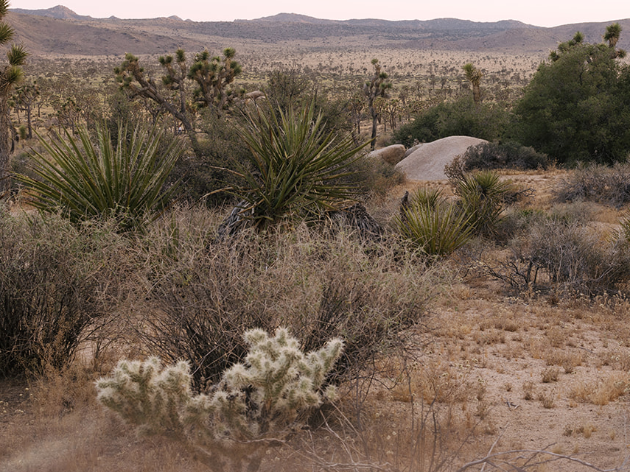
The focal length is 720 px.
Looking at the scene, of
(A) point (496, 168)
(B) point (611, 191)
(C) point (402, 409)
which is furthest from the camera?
(A) point (496, 168)

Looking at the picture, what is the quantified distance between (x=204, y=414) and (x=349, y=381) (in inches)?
84.8

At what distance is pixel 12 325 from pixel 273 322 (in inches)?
95.3

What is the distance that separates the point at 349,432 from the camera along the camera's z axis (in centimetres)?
515

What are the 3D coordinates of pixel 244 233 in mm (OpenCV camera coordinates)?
(-634, -27, 6743)

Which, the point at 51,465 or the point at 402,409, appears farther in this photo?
the point at 402,409

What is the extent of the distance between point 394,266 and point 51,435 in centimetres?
360

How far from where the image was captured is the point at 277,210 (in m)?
8.76

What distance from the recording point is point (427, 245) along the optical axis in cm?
1119

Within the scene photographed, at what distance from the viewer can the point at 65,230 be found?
694 centimetres

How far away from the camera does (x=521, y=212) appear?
14310mm

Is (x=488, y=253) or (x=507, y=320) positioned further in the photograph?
(x=488, y=253)

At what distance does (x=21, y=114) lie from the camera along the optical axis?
186 feet

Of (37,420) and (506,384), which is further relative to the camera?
(506,384)

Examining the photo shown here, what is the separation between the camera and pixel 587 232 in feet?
36.1

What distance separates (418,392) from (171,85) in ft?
86.3

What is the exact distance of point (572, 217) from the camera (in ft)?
42.5

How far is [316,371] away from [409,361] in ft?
10.1

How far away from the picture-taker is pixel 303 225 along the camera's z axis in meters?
7.55

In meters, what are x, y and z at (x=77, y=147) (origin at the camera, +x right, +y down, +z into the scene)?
(-2.80, -1.07, 8.93)

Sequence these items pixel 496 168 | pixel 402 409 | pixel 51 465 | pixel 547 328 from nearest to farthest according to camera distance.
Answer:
pixel 51 465 → pixel 402 409 → pixel 547 328 → pixel 496 168

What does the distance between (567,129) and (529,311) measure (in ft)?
61.0

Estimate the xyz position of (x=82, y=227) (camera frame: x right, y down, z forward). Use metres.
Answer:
(-2.42, -0.10, 7.91)
